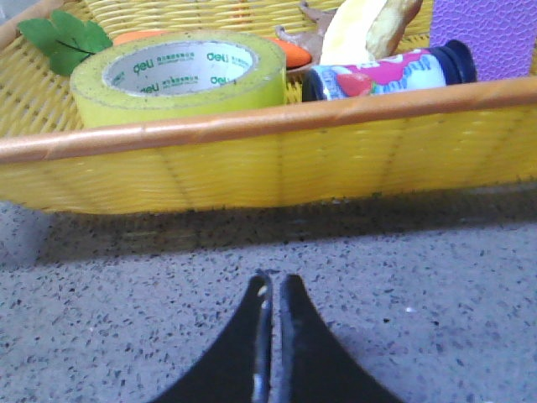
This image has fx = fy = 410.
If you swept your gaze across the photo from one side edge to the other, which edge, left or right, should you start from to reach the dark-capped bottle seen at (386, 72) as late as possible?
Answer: left
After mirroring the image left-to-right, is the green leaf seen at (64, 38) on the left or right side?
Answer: right
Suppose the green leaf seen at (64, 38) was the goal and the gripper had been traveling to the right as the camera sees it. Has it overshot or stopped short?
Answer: overshot
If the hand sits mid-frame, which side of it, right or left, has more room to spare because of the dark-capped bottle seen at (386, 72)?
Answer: left
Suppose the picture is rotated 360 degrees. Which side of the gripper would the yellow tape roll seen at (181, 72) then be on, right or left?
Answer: left
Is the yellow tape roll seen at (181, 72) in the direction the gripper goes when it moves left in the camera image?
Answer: yes
